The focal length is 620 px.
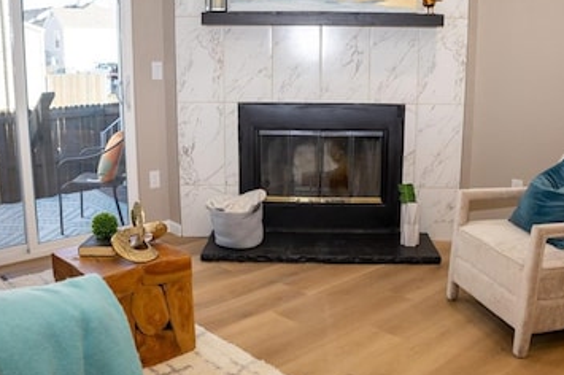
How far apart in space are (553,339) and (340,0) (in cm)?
244

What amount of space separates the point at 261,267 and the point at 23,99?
186 centimetres

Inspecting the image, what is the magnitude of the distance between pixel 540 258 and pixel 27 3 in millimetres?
3329

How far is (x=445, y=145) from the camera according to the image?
4.38m

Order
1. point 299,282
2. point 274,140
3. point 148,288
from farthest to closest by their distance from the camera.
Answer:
point 274,140
point 299,282
point 148,288

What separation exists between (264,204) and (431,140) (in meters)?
1.27

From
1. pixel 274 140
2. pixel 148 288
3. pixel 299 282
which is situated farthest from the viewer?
pixel 274 140

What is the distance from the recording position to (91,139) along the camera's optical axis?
435cm

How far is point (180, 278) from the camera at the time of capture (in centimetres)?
277

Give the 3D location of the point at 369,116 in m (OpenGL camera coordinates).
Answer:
(0.61, 0.49, -4.30)

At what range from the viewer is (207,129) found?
4.42m

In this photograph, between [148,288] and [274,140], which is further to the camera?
[274,140]

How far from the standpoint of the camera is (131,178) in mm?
4510

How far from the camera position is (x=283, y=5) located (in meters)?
4.15

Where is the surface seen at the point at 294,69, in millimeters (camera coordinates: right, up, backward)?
(88, 824, -4288)

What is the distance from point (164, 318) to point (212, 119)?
193 centimetres

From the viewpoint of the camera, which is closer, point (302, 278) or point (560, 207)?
point (560, 207)

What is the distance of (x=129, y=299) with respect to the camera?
2.65 m

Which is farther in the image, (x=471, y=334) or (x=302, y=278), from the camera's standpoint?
(x=302, y=278)

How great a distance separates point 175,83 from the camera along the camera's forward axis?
14.4 feet

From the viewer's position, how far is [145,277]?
2.67 meters

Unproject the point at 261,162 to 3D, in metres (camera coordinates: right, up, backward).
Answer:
(-0.15, 0.18, -4.44)

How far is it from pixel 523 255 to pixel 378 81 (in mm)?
1776
